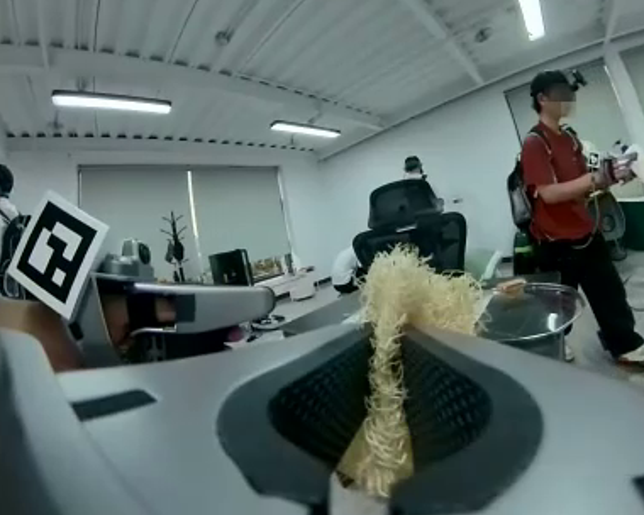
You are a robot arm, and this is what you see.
For this photo, is the point at <510, 243> or the point at <490, 31> closer to the camera? Tell me briefly. The point at <490, 31> is in front.
For this photo, is the point at <490, 292> or the point at <622, 83> closer to the camera? Tell me briefly. The point at <490, 292> is in front.
For this photo, is the point at <249, 83> or the point at <316, 341> closer to the camera? Tell me briefly. The point at <316, 341> is in front.
Estimate the camera's range to the point at <448, 336>. Round it. Tell me briefly. 9 centimeters.
Could you work out the distance between the point at <316, 341> and the point at <490, 31>? Round it. Tell me briefly. Around 268 centimeters.
